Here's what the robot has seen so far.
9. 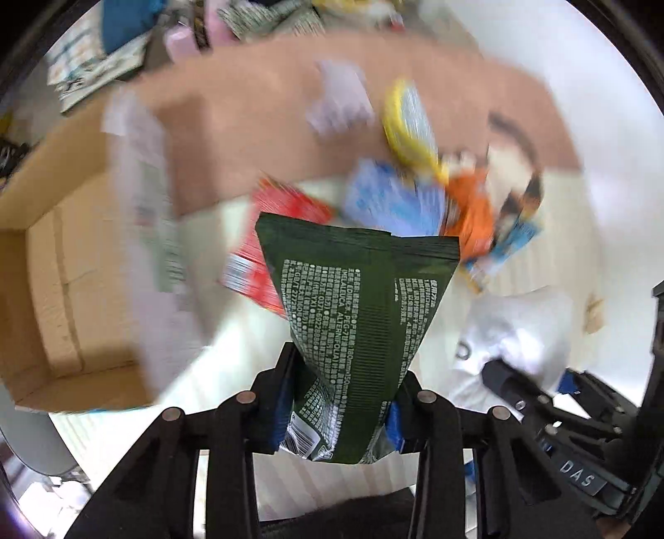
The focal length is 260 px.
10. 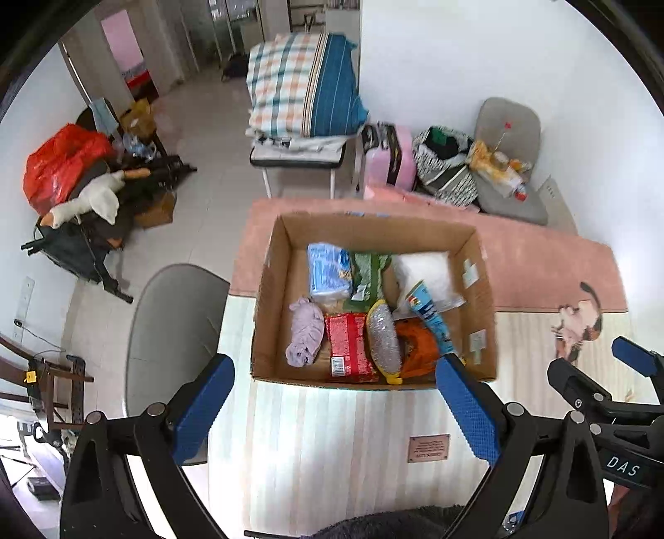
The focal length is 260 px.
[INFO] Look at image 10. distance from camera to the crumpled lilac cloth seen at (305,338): 37 centimeters
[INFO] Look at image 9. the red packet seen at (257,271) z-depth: 23 centimeters
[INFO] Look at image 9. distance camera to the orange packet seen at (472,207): 23 centimeters
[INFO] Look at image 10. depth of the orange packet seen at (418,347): 36 centimeters
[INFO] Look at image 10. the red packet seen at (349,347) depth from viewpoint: 38 centimeters
